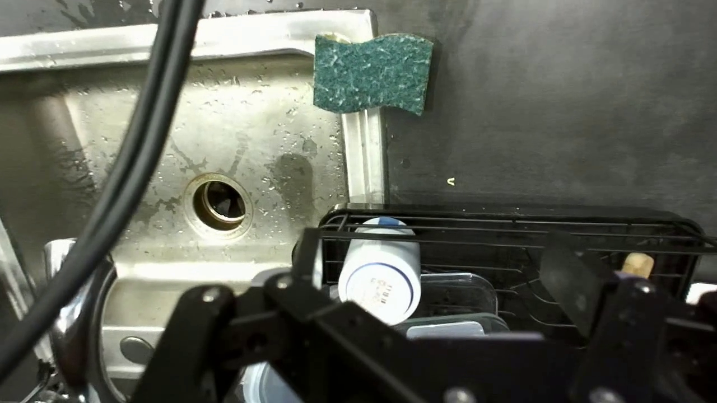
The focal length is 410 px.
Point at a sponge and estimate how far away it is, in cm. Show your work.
Pixel: (369, 73)
Opposite edges: (313, 71), (428, 74)
Size in pixels = sqrt((428 - 313)^2 + (74 - 71)^2) = 115 px
Actual size: about 10.8 cm
Depth = focal length * actual size / size in pixels = 410 * 10.8 / 115 = 38.5 cm
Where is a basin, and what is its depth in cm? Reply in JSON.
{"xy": [270, 158], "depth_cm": 61.1}
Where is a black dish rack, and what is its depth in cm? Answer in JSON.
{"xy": [474, 231], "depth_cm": 40.9}
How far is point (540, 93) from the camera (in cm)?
40.8
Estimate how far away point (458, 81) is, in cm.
41.1
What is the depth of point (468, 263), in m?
0.43
